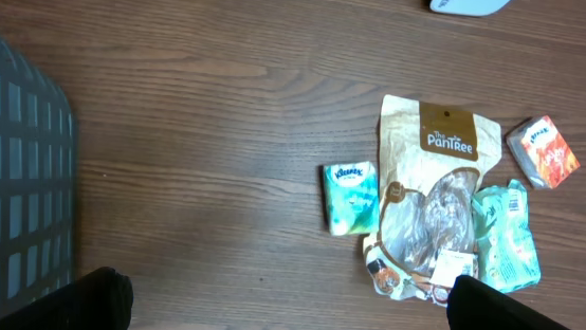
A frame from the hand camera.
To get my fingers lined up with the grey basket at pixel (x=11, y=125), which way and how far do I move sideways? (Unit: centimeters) Left by 16.4 centimetres.
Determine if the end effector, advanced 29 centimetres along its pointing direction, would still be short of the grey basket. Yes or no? No.
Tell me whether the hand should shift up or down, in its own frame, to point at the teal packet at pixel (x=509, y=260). Down.
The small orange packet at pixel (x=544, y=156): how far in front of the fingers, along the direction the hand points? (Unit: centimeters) Around 29.7 centimetres.
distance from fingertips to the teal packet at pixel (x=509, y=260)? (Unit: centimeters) Around 39.7 centimetres.
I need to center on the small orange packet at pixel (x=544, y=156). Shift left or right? Right.
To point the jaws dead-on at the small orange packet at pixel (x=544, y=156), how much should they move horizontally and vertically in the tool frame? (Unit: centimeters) Right by 30.4 centimetres and down by 9.3 centimetres.
